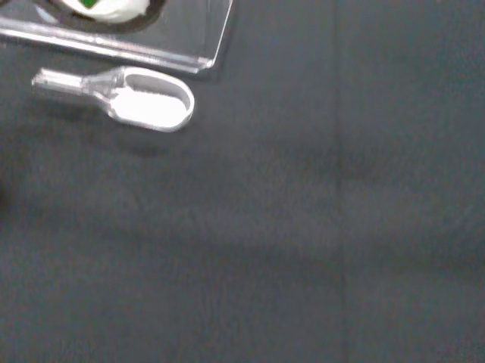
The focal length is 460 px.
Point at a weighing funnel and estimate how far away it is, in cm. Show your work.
Location: (145, 102)
Edge pixels: (38, 72), (193, 109)
Size in pixels = √((193 − 38)² + (109 − 72)²) = 159 px
Real size ≈ 10.8 cm
Distance from the camera = focal length × real size ÷ size in pixels = 460 × 10.8 ÷ 159 = 31.2 cm
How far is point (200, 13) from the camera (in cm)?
36.5
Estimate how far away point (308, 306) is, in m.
0.251
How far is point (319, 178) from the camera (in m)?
0.297
